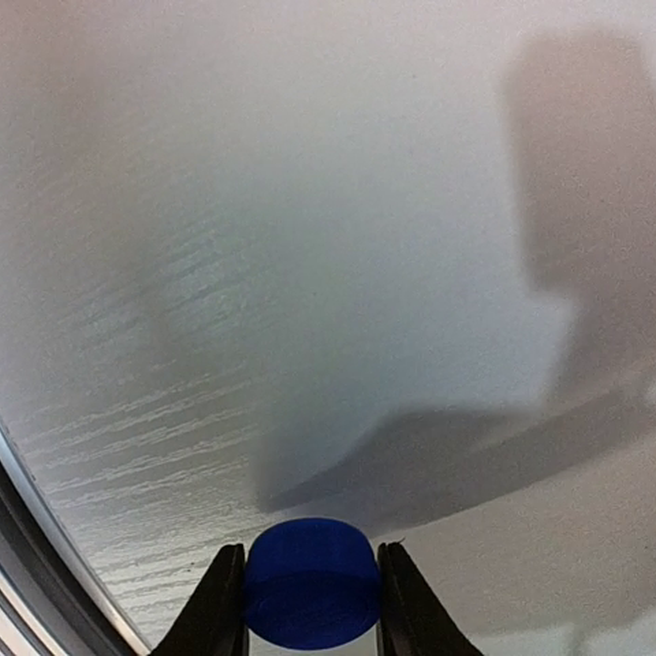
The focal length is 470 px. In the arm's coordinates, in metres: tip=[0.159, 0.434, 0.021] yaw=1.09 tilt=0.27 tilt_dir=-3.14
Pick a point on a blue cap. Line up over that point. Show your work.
Blue cap: at (310, 588)
Spot straight below the gripper: (311, 566)
Gap right in the picture ≈ 0.001 m
Gap up in the picture ≈ 0.006 m (measured in the arm's xy plane; from this camera angle, the point appears below the landing spot)
Picture right, in the arm's axes = (cos(yaw), sin(yaw)) = (cos(1.09), sin(1.09)) = (0.462, 0.887)
Picture up, in the arm's axes = (-sin(yaw), cos(yaw)) = (-0.887, 0.462)
Move = gap right * picture right + gap up * picture up = 0.001 * (0.462, 0.887) + 0.006 * (-0.887, 0.462) = (-0.005, 0.004) m
Target = tip + move = (0.159, 0.434) + (-0.005, 0.004) = (0.154, 0.438) m
Length of the move = sqrt((-0.005)^2 + 0.004^2) = 0.006 m
Lined up already (within 0.02 m)? 0.006 < 0.02, so yes
